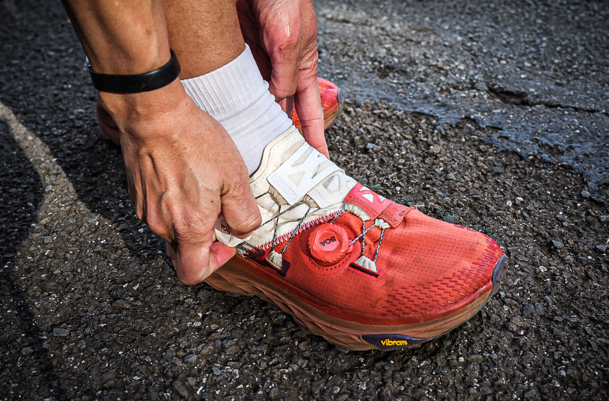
As far as I can tell, the shoe outsole at (x=350, y=328) is 417 mm from the camera.
The breadth of the red trail running shoe at (x=357, y=256) is about 106 mm.
The camera sees the lace cable at (x=295, y=230) at a depth of 427 mm.
In camera coordinates, the red trail running shoe at (x=357, y=256) has a depth of 418 mm.
The range from the camera to the white sock is 418 mm.
